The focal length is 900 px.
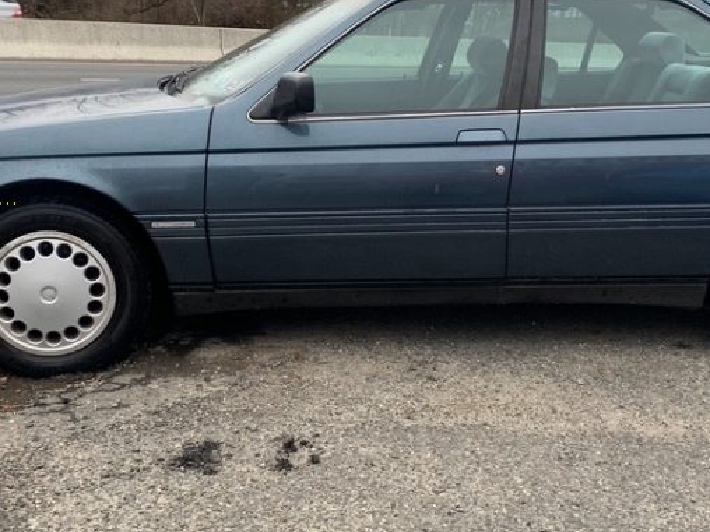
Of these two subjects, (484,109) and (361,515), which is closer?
(361,515)

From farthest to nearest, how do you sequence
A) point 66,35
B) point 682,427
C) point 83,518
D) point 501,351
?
1. point 66,35
2. point 501,351
3. point 682,427
4. point 83,518

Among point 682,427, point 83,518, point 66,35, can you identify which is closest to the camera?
point 83,518

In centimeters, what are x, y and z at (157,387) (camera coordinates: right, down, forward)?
(-73, 45, 340)

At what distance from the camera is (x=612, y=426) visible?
3178 mm

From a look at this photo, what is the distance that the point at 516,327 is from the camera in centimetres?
409

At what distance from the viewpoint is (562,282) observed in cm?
373

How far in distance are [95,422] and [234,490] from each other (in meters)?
0.68

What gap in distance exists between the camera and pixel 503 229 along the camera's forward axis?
11.7 ft

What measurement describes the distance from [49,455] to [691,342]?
2.69 metres

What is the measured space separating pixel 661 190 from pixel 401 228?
108cm

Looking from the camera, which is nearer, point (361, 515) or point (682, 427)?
point (361, 515)

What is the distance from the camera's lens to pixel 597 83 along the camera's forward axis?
3677 millimetres

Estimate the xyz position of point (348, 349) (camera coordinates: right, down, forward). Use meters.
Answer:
(-0.02, 0.35, 3.79)

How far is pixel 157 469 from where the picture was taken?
2836mm

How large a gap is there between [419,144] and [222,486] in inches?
59.7

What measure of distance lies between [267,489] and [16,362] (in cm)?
129

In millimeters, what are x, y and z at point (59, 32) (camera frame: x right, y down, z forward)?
(-7187, -5701, 21920)

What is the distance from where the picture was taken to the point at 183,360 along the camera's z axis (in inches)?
144

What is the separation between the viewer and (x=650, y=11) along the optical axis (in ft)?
12.3

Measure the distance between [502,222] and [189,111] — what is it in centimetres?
130

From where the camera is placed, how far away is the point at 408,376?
3.55 m

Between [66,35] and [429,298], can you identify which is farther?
[66,35]
